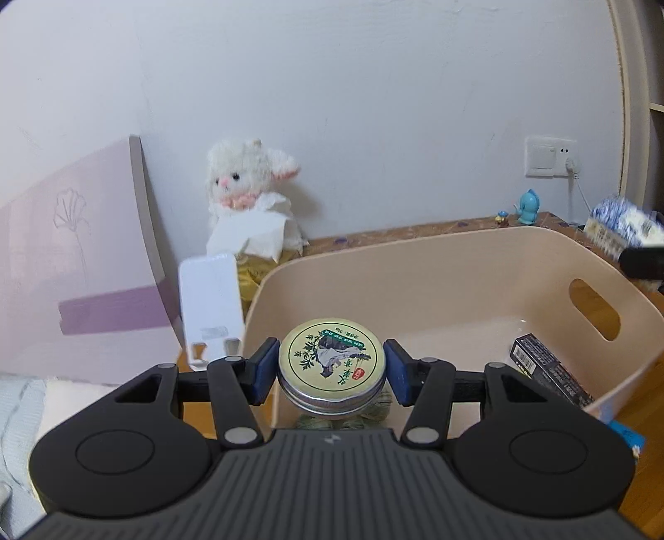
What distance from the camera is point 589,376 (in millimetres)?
208

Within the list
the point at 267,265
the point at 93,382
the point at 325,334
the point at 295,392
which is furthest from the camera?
the point at 93,382

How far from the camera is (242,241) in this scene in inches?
15.88

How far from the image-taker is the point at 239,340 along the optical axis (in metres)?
0.292

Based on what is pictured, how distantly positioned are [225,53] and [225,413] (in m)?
0.589

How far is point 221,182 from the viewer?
0.448 m

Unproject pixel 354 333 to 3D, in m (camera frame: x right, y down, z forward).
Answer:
(0.010, 0.030, 0.150)

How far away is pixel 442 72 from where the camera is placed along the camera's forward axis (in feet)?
1.538

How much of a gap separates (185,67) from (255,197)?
12.10 inches

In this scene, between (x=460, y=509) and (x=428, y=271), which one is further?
(x=428, y=271)

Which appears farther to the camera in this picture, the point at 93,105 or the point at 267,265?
the point at 93,105

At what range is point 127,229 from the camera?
499 mm

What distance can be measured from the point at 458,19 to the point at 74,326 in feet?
3.590

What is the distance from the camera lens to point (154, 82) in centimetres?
44.0

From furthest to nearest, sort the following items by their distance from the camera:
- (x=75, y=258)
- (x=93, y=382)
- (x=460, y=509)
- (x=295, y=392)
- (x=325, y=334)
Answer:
1. (x=93, y=382)
2. (x=75, y=258)
3. (x=325, y=334)
4. (x=295, y=392)
5. (x=460, y=509)

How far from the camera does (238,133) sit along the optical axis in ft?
1.680

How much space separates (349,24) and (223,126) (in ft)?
0.979

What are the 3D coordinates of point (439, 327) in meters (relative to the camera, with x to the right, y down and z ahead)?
(0.120, 0.062, 0.331)

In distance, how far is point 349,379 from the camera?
0.423 ft

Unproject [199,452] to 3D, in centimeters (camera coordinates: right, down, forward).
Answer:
(-2.7, 3.7, 5.2)

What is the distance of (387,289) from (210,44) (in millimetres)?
528

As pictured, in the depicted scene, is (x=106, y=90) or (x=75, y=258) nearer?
(x=106, y=90)

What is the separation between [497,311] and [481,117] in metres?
0.412
